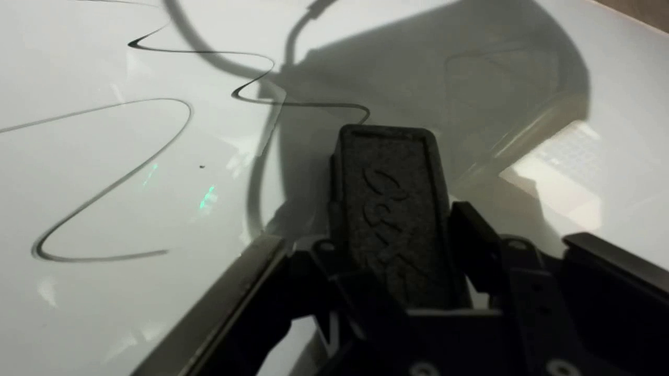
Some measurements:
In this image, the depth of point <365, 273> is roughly 10.2 cm.
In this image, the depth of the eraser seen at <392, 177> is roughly 17.5 cm.
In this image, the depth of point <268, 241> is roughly 12.2 cm.
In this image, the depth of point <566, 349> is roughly 7.5 cm.
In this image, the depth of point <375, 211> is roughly 16.4 cm.
